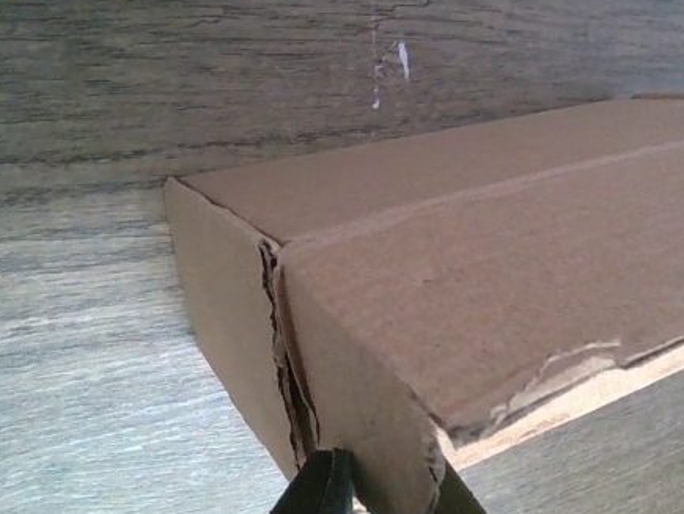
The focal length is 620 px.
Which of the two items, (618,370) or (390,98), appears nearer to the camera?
(618,370)

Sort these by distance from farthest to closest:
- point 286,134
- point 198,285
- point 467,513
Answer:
1. point 286,134
2. point 198,285
3. point 467,513

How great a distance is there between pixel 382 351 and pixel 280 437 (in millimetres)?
50

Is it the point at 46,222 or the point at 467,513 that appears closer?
the point at 467,513

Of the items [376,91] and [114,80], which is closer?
[114,80]

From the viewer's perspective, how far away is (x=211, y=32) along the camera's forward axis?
6.81 inches

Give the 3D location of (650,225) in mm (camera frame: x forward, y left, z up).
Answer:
(106, -55, 6)

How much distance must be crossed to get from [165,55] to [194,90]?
0.011 meters

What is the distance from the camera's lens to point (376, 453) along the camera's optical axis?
83 millimetres

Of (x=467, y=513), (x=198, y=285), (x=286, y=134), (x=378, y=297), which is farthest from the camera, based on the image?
(x=286, y=134)

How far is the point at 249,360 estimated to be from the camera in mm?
132

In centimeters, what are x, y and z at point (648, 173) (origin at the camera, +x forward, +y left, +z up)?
(12.7, -6.5, 1.8)

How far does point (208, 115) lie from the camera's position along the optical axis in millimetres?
176

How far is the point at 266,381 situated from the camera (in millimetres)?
121

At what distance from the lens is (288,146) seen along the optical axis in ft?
0.614

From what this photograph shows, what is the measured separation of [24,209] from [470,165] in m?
0.114

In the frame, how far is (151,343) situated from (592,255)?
0.127 meters

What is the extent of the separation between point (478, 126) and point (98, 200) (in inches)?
4.78

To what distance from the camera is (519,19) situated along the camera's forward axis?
0.215 meters

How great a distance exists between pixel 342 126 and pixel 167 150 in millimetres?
54

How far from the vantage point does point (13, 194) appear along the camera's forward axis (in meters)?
0.159

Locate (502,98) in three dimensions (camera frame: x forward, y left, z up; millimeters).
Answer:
(217, -57, 56)

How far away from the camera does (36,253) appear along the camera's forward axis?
0.537ft
